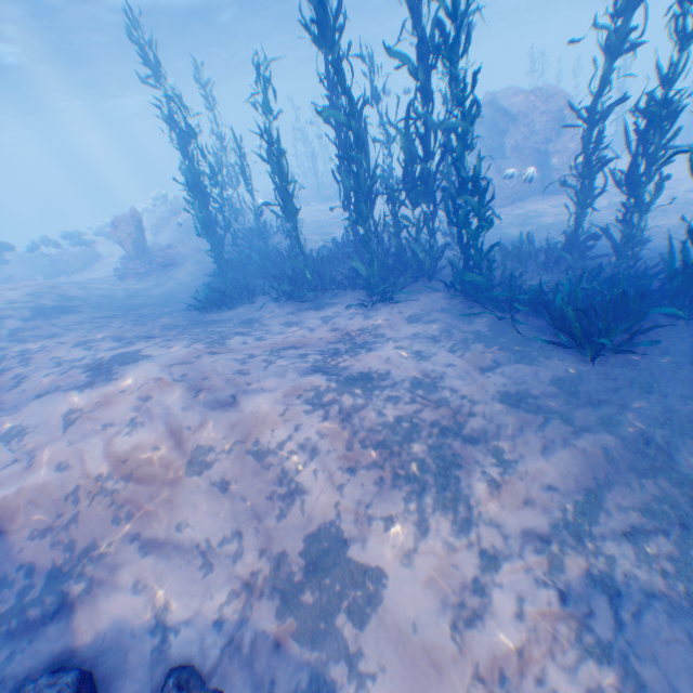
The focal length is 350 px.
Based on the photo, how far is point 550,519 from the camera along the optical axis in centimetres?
405

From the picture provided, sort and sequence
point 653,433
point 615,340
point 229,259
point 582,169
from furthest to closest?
1. point 229,259
2. point 582,169
3. point 615,340
4. point 653,433

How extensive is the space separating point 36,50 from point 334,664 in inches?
1447

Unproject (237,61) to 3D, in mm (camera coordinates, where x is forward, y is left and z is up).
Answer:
(34656, 10884, 28537)

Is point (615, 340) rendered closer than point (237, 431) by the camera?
No

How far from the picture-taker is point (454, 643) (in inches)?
136

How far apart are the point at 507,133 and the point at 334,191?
1632 centimetres

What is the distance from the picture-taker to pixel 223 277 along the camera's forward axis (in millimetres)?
12391

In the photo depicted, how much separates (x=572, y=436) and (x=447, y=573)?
2.51 meters

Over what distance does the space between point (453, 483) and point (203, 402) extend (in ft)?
12.4

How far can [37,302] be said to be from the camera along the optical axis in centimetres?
1027

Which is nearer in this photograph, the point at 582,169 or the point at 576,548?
the point at 576,548

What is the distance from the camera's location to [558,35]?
55.3 metres

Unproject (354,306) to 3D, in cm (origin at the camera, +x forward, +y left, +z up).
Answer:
(915, -21, 104)

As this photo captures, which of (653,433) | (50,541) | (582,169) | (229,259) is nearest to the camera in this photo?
(50,541)

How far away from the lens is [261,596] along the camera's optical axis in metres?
3.92

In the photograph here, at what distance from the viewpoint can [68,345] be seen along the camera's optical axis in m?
7.80

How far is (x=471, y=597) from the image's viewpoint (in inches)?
144

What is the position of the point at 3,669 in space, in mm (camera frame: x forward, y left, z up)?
(3627, 3587, -3383)

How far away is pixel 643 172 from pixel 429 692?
9.10 meters

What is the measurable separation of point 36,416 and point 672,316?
10.9 metres

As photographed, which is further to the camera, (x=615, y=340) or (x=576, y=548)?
(x=615, y=340)

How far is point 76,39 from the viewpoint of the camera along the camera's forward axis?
2286cm
